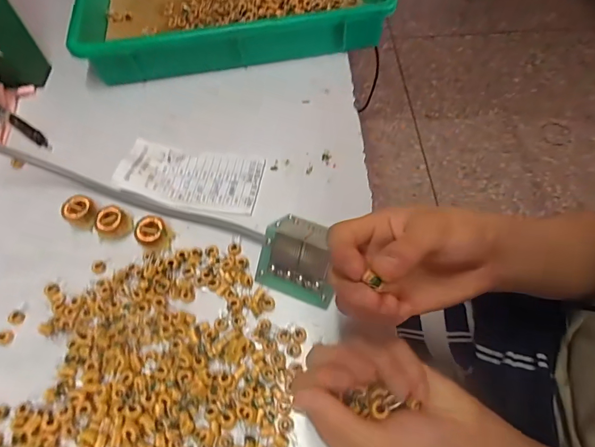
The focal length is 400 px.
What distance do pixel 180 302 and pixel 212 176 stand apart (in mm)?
132

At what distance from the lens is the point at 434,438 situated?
8.69 inches

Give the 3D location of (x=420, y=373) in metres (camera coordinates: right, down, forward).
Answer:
(0.074, 0.090, 0.236)

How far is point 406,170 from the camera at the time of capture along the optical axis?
1296 millimetres

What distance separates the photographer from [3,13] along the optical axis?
442 millimetres

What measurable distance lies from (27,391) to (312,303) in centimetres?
23.2

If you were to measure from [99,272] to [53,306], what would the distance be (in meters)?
0.043

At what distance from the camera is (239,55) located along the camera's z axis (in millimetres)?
469

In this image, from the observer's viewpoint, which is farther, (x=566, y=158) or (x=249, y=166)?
(x=566, y=158)

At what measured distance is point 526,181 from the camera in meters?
1.269

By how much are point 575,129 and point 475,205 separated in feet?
1.698

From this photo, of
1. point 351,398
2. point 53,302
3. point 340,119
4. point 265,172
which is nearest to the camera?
point 351,398

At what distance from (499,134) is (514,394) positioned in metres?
1.100

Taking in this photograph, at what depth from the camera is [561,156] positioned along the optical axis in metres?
1.314

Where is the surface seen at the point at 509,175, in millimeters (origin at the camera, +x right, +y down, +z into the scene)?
(697, -158, 1286)

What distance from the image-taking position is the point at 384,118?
1427 millimetres

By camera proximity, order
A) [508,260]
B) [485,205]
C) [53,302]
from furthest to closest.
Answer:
1. [485,205]
2. [53,302]
3. [508,260]

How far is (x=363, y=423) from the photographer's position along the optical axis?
0.719 feet

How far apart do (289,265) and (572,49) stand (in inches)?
73.94

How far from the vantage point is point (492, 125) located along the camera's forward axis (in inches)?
54.63

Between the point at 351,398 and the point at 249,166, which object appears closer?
the point at 351,398

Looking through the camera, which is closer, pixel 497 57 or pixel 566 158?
pixel 566 158

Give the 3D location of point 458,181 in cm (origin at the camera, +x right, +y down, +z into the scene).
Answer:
(52.4, -13.6, 127.8)
